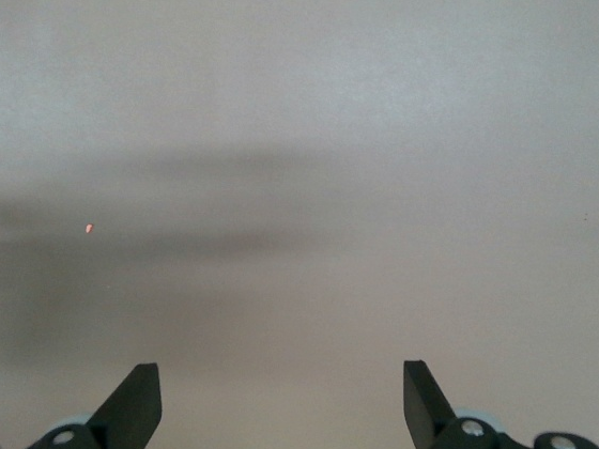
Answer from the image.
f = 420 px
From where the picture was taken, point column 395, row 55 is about 48 centimeters away.
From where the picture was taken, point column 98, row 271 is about 58 centimeters away.
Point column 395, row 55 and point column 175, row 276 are 40 centimeters apart.
